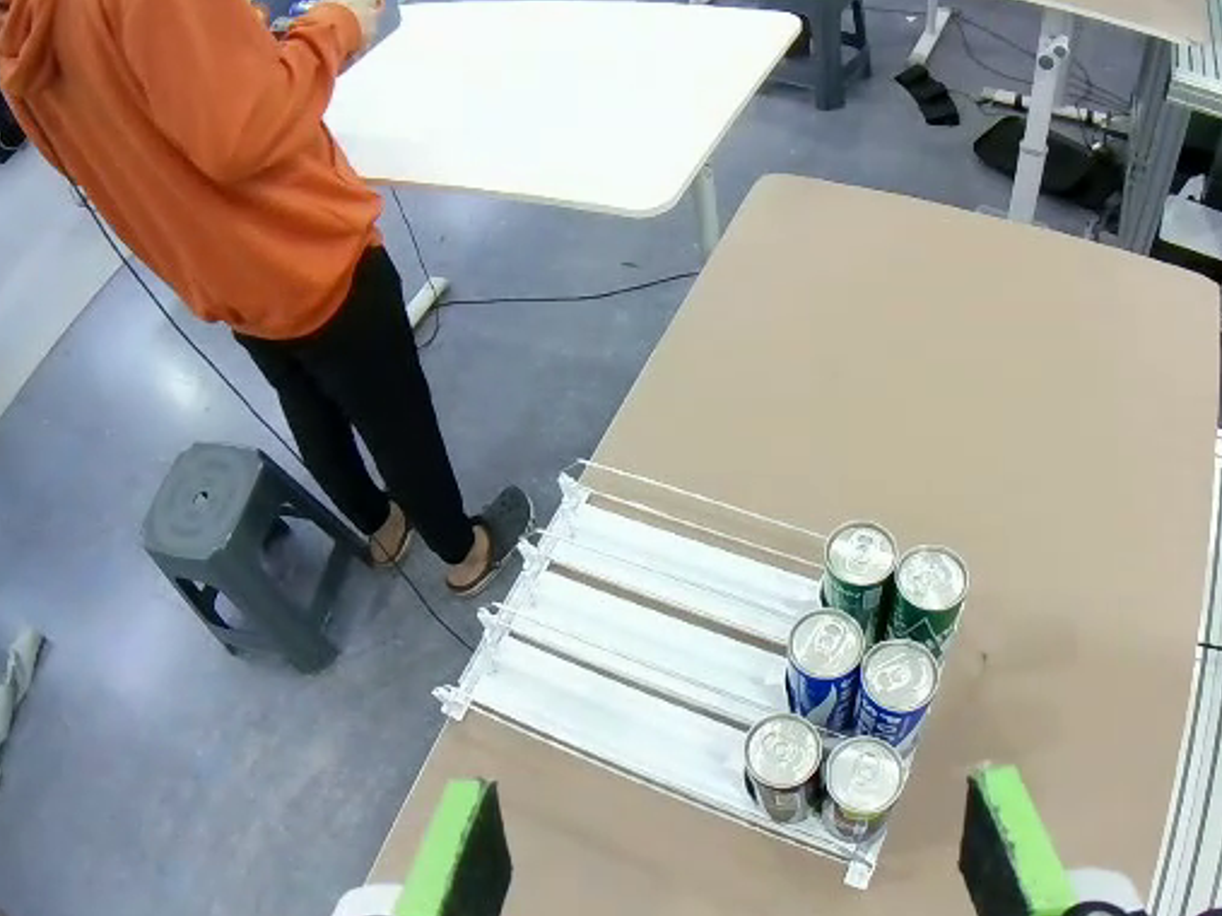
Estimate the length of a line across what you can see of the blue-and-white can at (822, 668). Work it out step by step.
Real size ≈ 4.8 cm
Opposite edges: (788, 664), (860, 673)
Size in pixels = √((860 − 788)² + (673 − 664)²) = 73 px
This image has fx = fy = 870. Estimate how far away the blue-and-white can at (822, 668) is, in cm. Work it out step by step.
Depth = focal length × real size ÷ size in pixels = 870 × 4.8 ÷ 73 = 57.2 cm
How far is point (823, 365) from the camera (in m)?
0.886
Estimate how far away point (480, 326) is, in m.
2.238
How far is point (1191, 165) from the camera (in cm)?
206.6
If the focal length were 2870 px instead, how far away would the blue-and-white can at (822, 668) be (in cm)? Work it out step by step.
Depth = focal length × real size ÷ size in pixels = 2870 × 4.8 ÷ 73 = 188.7 cm
